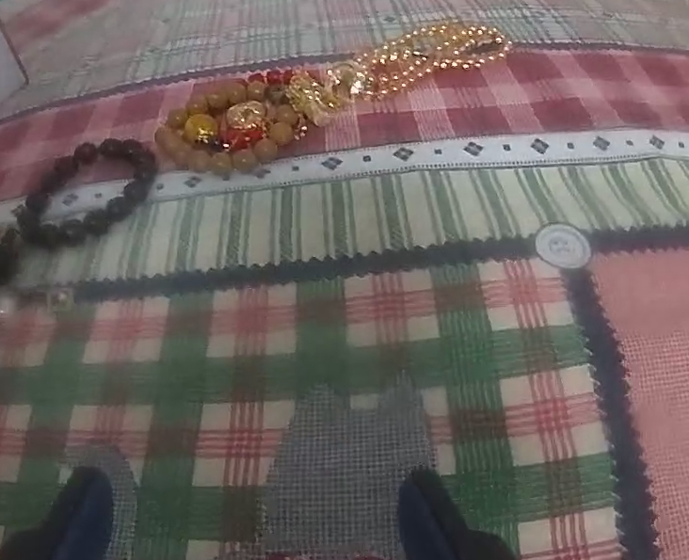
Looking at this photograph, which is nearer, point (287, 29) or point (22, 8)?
point (287, 29)

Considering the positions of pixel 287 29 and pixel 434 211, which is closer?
pixel 434 211

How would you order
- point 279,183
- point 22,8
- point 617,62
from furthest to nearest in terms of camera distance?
point 22,8 > point 617,62 > point 279,183

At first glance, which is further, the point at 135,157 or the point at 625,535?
the point at 135,157

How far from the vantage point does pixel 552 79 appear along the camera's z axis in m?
0.29

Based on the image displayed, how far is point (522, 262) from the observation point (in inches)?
8.45

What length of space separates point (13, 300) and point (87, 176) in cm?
8.2

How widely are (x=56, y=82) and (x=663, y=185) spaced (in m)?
0.38

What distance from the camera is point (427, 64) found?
308 millimetres

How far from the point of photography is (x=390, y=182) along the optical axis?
24.9 centimetres

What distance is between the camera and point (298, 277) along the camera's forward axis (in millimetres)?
220

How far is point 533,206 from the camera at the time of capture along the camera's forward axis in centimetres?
23.3

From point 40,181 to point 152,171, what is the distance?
7.2cm

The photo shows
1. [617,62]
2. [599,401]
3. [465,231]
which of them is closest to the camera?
[599,401]

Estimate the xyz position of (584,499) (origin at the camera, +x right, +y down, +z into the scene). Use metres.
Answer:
(0.075, 0.064, 0.156)

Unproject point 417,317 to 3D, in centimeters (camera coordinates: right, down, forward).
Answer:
(2.6, 1.3, 20.3)

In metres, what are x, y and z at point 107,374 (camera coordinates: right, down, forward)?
(-0.086, 0.034, 0.198)

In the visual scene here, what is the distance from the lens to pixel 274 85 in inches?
11.66

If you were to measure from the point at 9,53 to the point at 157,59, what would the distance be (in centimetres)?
11.4

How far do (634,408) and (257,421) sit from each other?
0.416 ft

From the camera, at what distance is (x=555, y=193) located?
23.7 centimetres

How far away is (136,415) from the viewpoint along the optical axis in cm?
18.6

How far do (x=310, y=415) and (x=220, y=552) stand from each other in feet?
0.17
